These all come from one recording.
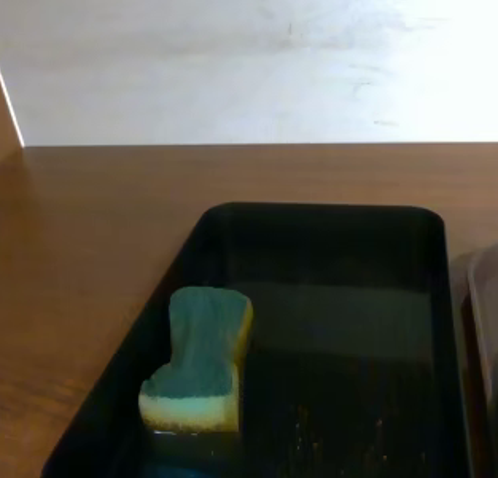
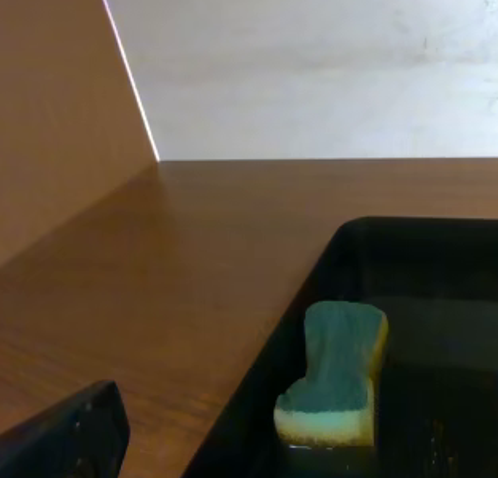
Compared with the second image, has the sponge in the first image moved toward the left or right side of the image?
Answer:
Left
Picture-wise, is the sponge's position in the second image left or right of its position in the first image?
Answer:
Right
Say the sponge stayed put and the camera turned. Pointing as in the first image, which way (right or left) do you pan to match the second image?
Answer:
Left
